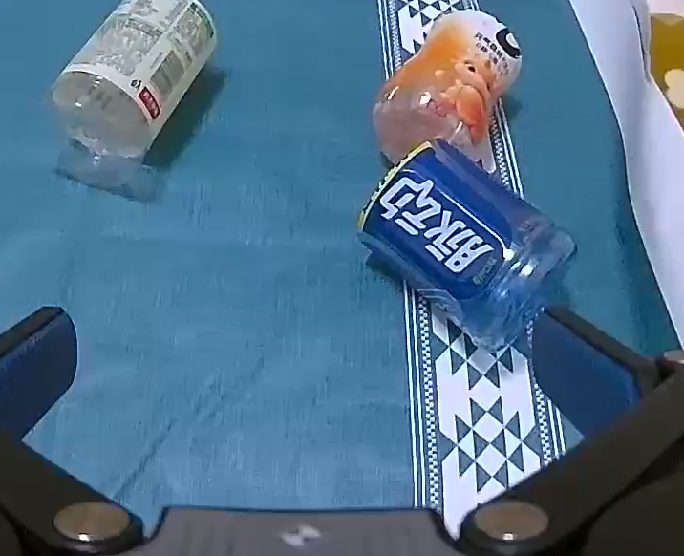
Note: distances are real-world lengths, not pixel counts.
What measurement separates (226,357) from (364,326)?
6.6 cm

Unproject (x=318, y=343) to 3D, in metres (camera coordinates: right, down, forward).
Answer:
(-0.011, 0.031, 0.334)

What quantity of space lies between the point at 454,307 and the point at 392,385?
47 millimetres

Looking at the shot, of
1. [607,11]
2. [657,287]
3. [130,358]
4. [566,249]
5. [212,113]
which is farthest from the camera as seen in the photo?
[607,11]

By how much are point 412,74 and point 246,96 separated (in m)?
0.108

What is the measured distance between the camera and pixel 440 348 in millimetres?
336

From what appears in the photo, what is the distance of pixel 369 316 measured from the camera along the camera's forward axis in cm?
34.3

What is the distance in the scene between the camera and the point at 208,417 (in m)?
0.311

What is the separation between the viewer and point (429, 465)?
306 millimetres

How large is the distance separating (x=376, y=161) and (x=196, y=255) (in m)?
0.113

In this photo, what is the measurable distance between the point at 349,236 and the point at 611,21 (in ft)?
0.798

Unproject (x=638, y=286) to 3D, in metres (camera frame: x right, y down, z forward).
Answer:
(0.155, 0.009, 0.352)

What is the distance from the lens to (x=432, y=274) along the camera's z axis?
1.019 ft

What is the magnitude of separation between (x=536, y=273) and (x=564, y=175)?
0.401ft

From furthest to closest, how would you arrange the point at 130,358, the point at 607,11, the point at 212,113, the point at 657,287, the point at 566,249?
the point at 607,11 → the point at 212,113 → the point at 657,287 → the point at 130,358 → the point at 566,249

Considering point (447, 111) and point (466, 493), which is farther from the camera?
point (447, 111)

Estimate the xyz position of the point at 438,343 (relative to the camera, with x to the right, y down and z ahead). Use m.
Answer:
(0.046, 0.032, 0.338)

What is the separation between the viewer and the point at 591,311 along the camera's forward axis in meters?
0.344

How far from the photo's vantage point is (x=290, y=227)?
0.364 m

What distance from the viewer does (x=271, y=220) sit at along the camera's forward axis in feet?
1.202

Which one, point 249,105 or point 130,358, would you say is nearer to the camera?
point 130,358

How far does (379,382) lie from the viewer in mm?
326

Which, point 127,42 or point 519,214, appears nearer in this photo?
point 519,214
